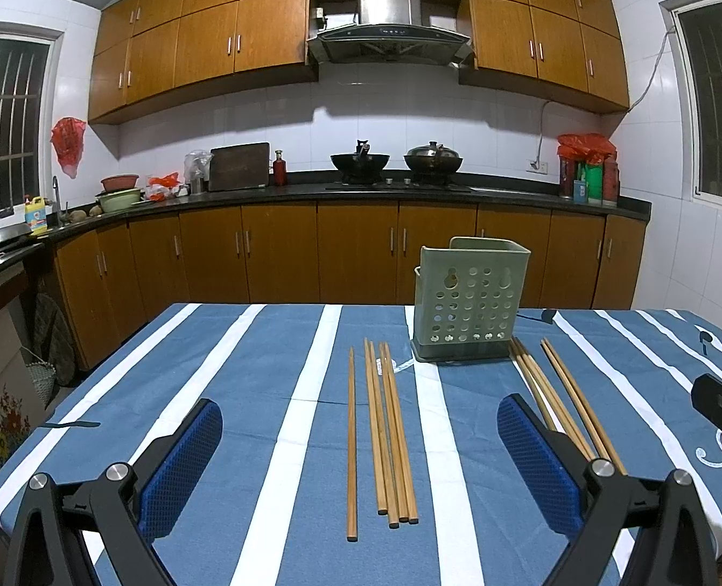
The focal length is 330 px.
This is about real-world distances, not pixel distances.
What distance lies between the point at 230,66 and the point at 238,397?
1.825 metres

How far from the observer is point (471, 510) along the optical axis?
194mm

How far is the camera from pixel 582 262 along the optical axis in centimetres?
151.2

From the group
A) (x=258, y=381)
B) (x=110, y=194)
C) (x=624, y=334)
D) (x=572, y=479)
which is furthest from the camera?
(x=110, y=194)

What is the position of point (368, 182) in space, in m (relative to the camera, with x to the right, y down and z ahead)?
(0.039, -0.575, 1.668)

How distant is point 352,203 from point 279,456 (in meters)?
1.338

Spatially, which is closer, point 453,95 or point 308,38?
point 308,38

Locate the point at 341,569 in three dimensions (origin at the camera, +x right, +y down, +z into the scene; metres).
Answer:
(-0.012, 0.173, 0.155)

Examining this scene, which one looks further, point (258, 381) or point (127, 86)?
point (127, 86)

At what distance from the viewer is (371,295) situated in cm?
162.6

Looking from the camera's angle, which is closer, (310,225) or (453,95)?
(310,225)

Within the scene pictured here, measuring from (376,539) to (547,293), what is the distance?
1732 millimetres

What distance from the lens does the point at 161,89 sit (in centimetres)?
143.2

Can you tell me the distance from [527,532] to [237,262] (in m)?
1.629

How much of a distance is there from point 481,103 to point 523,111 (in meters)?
0.298

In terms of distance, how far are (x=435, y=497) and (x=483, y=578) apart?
0.255ft

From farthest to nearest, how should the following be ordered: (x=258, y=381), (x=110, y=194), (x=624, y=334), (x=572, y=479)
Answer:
(x=110, y=194)
(x=624, y=334)
(x=258, y=381)
(x=572, y=479)

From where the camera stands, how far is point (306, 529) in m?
0.184

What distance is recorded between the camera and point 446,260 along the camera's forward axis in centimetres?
34.6

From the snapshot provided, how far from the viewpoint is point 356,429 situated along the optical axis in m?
0.286

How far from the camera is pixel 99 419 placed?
254 mm

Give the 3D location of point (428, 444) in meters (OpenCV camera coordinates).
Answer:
(0.059, 0.132, 0.265)

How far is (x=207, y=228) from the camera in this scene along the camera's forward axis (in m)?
1.525
